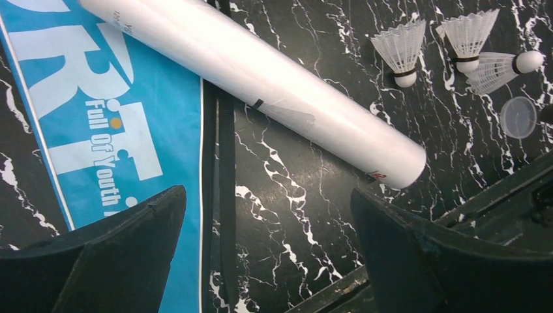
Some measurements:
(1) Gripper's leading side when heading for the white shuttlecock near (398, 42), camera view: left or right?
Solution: Right.
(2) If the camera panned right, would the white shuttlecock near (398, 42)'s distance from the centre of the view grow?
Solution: No.
